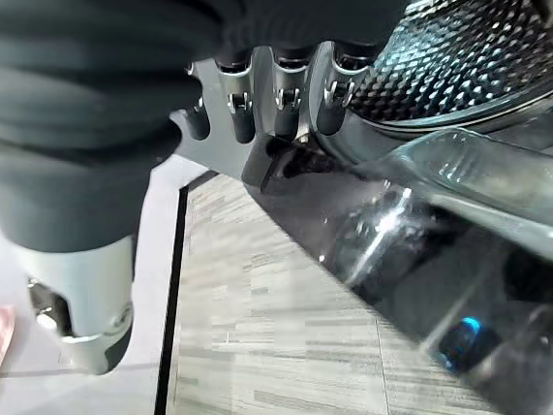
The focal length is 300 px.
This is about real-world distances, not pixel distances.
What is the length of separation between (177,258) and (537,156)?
1.335 m

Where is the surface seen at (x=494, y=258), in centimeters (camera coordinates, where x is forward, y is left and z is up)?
(10.1, -6.8, -1.6)

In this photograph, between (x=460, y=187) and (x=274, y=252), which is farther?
(x=274, y=252)

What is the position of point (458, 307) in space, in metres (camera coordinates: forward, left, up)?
(0.103, -0.059, -0.033)

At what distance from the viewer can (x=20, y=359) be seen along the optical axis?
0.876 meters

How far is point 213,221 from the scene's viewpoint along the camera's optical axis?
1197 mm

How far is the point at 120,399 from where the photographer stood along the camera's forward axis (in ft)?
3.341

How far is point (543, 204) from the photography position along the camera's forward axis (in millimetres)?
101

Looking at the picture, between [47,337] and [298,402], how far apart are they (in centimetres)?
82.4

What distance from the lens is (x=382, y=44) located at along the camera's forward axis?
0.094 m

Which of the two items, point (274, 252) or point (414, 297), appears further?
point (274, 252)

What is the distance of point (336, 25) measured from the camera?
3.05 inches

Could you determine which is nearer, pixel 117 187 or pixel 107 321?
pixel 117 187

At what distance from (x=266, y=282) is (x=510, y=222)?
2.690ft

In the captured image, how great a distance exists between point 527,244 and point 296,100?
10.5 centimetres

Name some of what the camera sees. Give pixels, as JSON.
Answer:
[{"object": "glass bowl", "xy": [516, 179]}, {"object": "metal drum", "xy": [477, 42]}]

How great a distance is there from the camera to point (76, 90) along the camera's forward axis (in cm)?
5.2

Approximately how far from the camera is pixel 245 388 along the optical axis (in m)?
0.838
